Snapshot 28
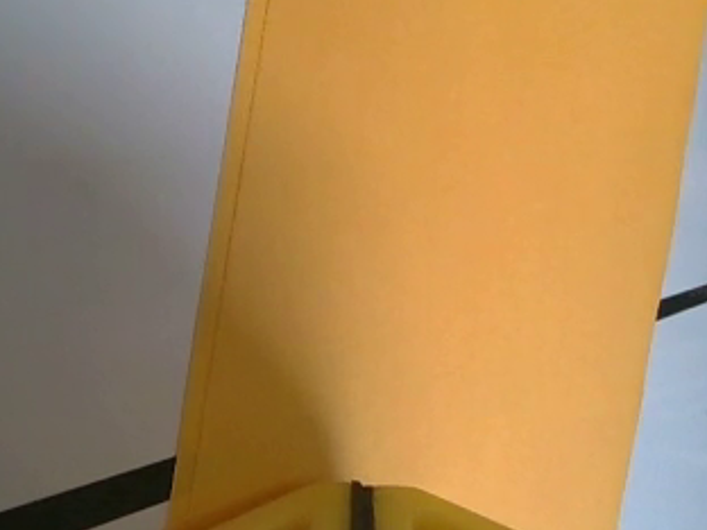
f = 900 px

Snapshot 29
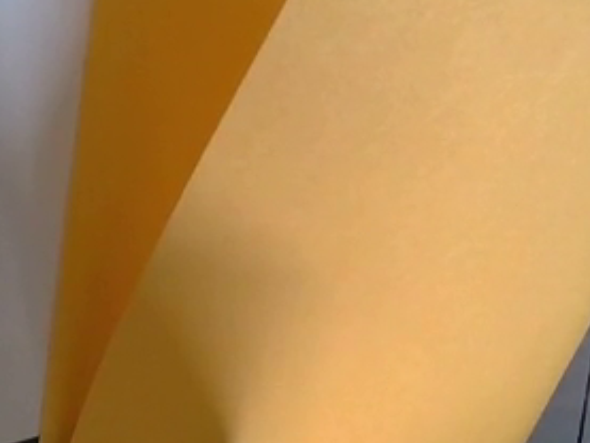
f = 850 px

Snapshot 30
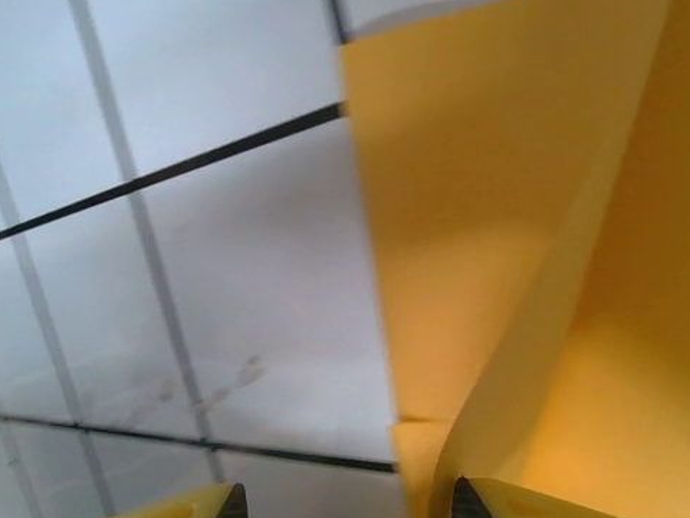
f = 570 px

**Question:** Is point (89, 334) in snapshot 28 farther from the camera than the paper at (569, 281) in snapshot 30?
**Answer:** No

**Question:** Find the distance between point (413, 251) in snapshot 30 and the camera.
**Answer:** 14.2 cm

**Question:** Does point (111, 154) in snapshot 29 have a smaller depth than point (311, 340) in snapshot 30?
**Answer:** Yes

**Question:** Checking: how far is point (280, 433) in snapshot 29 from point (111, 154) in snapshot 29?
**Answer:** 3.9 cm

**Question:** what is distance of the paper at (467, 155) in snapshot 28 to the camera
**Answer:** 10.8 cm

